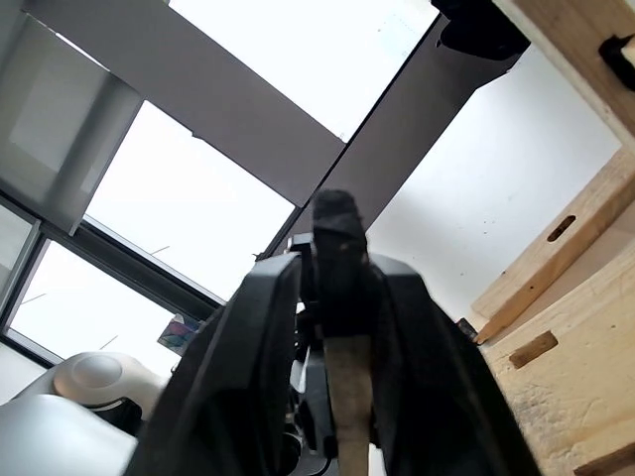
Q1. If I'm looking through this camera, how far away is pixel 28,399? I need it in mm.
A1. 221 mm from the camera.

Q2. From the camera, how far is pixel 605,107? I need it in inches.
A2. About 6.2 in from the camera.

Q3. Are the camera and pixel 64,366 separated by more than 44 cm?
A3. No.

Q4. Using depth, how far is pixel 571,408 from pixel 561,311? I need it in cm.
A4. ~7.0 cm

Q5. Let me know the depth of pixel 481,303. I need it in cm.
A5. It's 29.9 cm away.

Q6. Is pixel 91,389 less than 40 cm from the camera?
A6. Yes.

